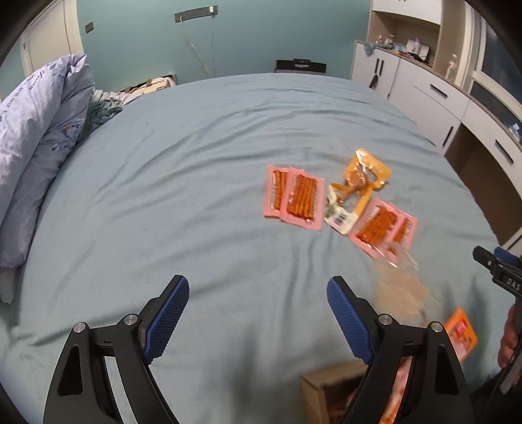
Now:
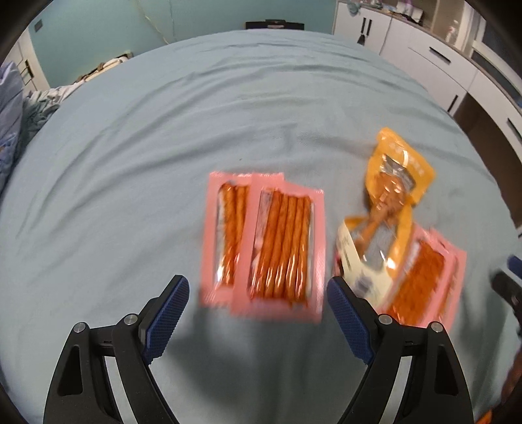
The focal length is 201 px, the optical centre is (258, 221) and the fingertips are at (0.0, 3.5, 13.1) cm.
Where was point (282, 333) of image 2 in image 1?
[302, 232]
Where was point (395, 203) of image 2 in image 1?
[360, 183]
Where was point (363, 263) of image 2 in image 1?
[341, 207]
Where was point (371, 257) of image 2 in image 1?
[346, 206]
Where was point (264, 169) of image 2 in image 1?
[295, 166]
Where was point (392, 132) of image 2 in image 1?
[365, 151]
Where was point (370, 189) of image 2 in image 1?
[347, 177]
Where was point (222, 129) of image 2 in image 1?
[271, 146]
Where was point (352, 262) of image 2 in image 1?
[335, 204]
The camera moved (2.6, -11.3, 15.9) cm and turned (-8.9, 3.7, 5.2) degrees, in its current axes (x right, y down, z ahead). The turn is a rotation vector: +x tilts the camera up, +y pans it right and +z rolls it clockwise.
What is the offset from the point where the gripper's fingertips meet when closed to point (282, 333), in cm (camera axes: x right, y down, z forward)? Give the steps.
Same point in image 1: (302, 232)
Lens distortion: too large to triangulate
Depth ≈ 12.5 cm
Right of the camera ≈ 1.7 cm
Down from the camera ≈ 7.8 cm
From the fingertips = (right, down, depth) - fingertips = (1.7, 7.8, 12.5) - (0.0, 3.5, 13.1) = (1.7, 4.3, -0.6) cm
Would closing now pinch that exact spot? no
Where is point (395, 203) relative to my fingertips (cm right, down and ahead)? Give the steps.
Same point in image 1: (360, 183)
Lens distortion: too large to triangulate
Depth ≈ 14.7 cm
Right of the camera ≈ 12.0 cm
Down from the camera ≈ -1.6 cm
From the fingertips = (right, down, depth) - fingertips = (12.0, -1.6, 14.7) - (0.0, 3.5, 13.1) = (12.0, -5.1, 1.6) cm
Would closing now pinch that exact spot? no
